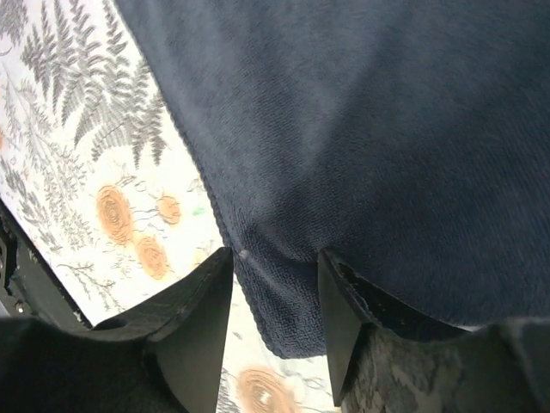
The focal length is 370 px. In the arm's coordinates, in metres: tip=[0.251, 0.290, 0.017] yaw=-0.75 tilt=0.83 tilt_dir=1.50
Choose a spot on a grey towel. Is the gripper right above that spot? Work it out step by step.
Grey towel: pixel (408, 129)
Spot straight below the gripper: (292, 244)
Error right in the image ≈ 0.044 m
Error up in the image ≈ 0.049 m
Image right, in the arm's axes = (cos(yaw), sin(yaw)) = (cos(-0.75), sin(-0.75)) = (0.732, -0.682)
Image up, in the arm's axes = (-sin(yaw), cos(yaw)) = (0.682, 0.732)
Move = error right × image right + error up × image up = 0.044 × (0.732, -0.682) + 0.049 × (0.682, 0.732) = (0.066, 0.006) m
Goal = tip + move = (0.251, 0.290) + (0.066, 0.006) = (0.317, 0.296) m
Distance to move = √(0.066² + 0.006²) = 0.066 m
Lined up (within 0.02 m)? 0.066 ≥ 0.02, so no
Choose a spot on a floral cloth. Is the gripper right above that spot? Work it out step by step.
Floral cloth: pixel (28, 69)
Spot straight below the gripper: (292, 244)
Error right in the image ≈ -0.223 m
Error up in the image ≈ 0.084 m
Image right, in the arm's axes = (cos(yaw), sin(yaw)) = (cos(-0.75), sin(-0.75)) = (0.732, -0.682)
Image up, in the arm's axes = (-sin(yaw), cos(yaw)) = (0.682, 0.732)
Move = error right × image right + error up × image up = -0.223 × (0.732, -0.682) + 0.084 × (0.682, 0.732) = (-0.106, 0.214) m
Goal = tip + move = (0.251, 0.290) + (-0.106, 0.214) = (0.145, 0.504) m
Distance to move = √((-0.106)² + 0.214²) = 0.239 m
Lined up (within 0.02 m)? 0.239 ≥ 0.02, so no
